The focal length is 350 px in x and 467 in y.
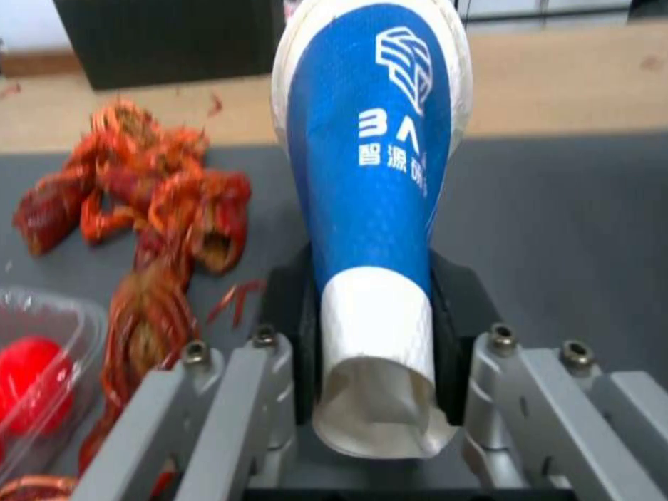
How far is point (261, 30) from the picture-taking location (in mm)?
378

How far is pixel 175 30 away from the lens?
14.93 inches

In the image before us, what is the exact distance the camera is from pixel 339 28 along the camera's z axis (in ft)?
0.387

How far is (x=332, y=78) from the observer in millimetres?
113

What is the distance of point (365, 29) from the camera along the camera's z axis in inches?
4.64

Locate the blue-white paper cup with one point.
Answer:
(372, 158)
